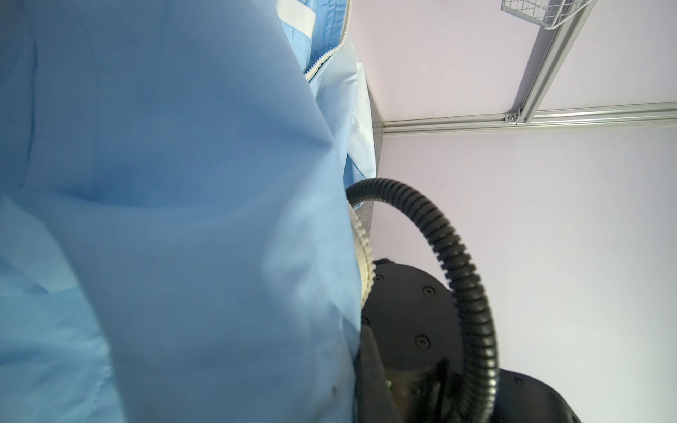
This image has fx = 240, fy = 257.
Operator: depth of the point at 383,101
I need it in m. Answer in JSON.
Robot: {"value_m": 0.717}
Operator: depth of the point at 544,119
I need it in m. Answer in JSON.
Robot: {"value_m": 0.630}
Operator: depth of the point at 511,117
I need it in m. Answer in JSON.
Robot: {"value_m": 0.659}
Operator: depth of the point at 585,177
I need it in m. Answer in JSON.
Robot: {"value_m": 0.597}
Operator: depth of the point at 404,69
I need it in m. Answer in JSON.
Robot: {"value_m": 0.590}
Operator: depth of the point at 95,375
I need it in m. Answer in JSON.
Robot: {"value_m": 0.154}
